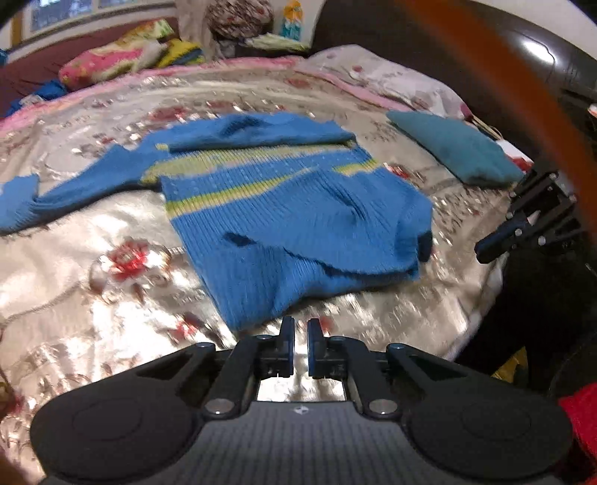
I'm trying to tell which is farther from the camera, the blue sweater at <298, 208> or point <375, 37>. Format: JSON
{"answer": "point <375, 37>"}
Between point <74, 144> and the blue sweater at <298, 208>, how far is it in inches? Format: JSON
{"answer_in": 18.1}
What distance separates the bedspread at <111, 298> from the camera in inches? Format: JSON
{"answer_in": 7.5}
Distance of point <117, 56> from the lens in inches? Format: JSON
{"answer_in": 41.7}
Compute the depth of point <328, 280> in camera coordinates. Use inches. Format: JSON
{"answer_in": 9.0}
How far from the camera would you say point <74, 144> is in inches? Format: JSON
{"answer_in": 14.2}
